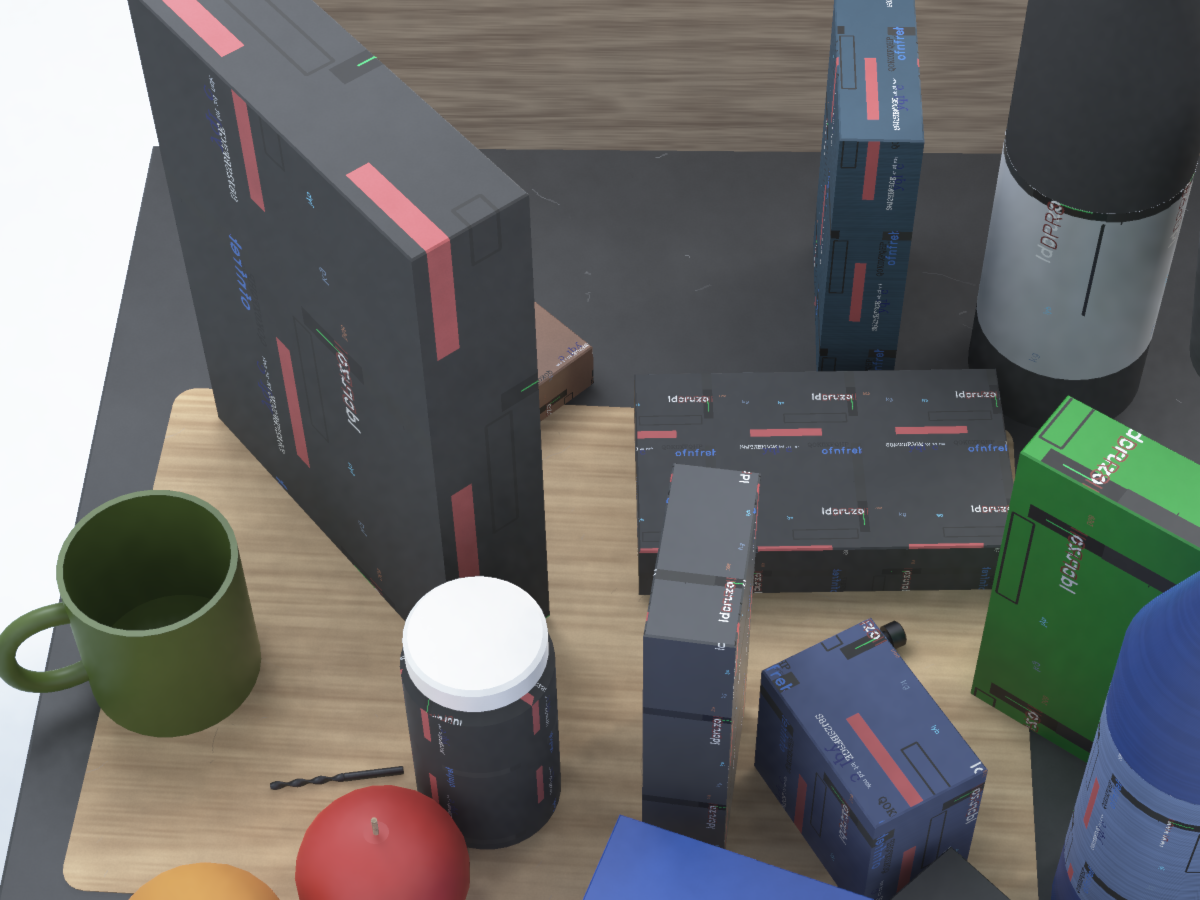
The estimated distance from the mug at pixel x=142, y=588 to the box at pixel x=865, y=762 is 0.358 meters.
The segment joining pixel x=1143, y=704 and pixel x=236, y=589 has a length of 0.400 meters.
From the lens, the mug at pixel x=142, y=588 is about 1.096 meters away.
From the lens, pixel x=133, y=518 is about 1.056 meters away.
Ranking pixel x=236, y=589 and pixel x=1143, y=704 by depth, the farther comes out as pixel x=236, y=589.
From where the picture was taken, the box at pixel x=865, y=762 is about 0.958 meters away.
Weighing pixel x=66, y=494 against pixel x=981, y=348 for camera distance, the nearer is pixel x=981, y=348.
